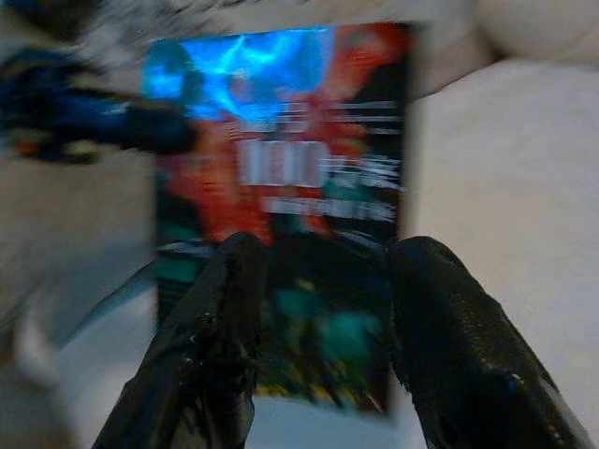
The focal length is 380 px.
Measure how much further back the point at column 542, row 287 is relative to the point at column 218, row 170. (Unit: centimeters) Format: JSON

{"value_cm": 13.3}

Is the point at column 30, row 369 more than 100 cm from where the picture was taken? Format: JSON

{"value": false}

What's the distance to the point at column 585, row 340 from the camera position? (Unit: centimeters) Format: JSON

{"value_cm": 30.8}

closest to cam between the point at column 416, row 283 and the book near column 280, row 196? Format: JSON

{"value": "point at column 416, row 283"}

What depth does the camera see the point at column 491, row 301 at? (Unit: centimeters) Format: JSON

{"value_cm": 7.1}

Need depth of the point at column 493, row 194 from the camera. (Unit: centimeters) Format: JSON

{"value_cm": 49.1}

need distance the point at column 493, row 194 to the book near column 280, row 196
(Unit: centimeters) Format: JSON

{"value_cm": 38.3}

